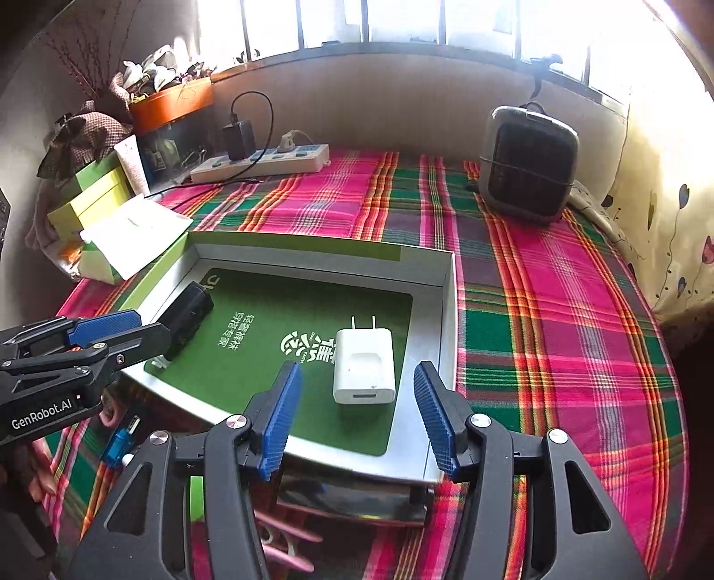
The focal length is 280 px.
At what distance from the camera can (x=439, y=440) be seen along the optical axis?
0.078 meters

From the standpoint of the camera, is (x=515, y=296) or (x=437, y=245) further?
(x=437, y=245)

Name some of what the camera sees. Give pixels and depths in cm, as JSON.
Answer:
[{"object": "white plug charger", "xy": [364, 370], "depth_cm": 14.3}, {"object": "shallow box tray", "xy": [312, 248], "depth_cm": 21.1}]

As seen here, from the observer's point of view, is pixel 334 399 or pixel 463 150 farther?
pixel 463 150

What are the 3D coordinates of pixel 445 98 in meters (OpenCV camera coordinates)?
(0.162, -0.360, 0.375)

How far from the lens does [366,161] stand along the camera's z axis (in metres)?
0.413

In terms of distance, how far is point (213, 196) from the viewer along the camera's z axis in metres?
0.370

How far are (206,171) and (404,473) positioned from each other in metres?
0.519

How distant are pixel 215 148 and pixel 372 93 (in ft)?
1.418

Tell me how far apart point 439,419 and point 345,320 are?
4.72 inches

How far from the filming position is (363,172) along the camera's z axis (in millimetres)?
380

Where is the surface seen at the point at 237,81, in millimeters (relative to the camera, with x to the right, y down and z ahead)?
(-277, -511, 445)

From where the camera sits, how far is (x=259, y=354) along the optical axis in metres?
0.176

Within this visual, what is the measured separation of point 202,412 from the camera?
5.71 inches

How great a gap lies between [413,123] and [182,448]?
0.547m

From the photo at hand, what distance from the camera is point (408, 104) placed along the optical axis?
1.329 ft

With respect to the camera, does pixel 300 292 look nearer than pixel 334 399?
No

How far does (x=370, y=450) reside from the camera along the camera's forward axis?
0.433 ft
